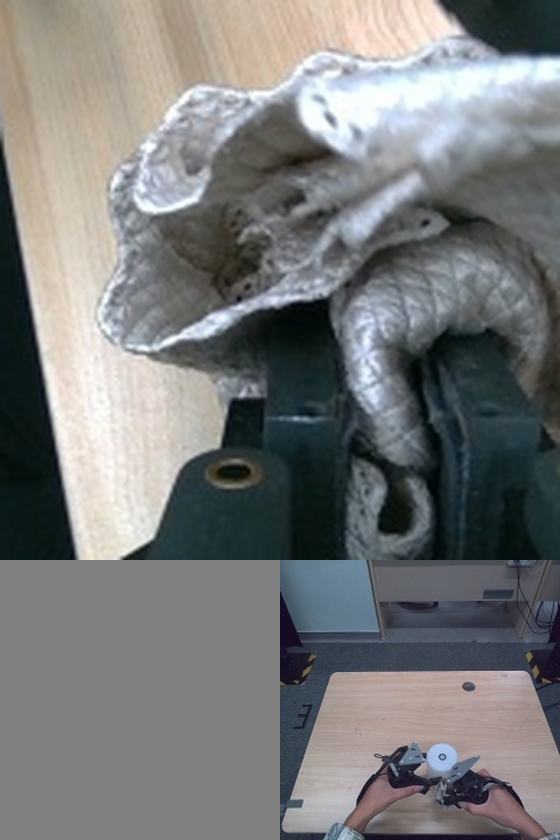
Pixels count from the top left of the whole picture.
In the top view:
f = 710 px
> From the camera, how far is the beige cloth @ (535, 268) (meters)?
0.086 meters
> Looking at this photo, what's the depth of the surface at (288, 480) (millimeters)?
68 millimeters
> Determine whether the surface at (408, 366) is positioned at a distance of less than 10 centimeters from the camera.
yes
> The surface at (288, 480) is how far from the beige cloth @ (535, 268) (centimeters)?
4.1 centimeters
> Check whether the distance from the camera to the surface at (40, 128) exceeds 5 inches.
yes
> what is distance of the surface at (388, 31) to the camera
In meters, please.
0.184 meters
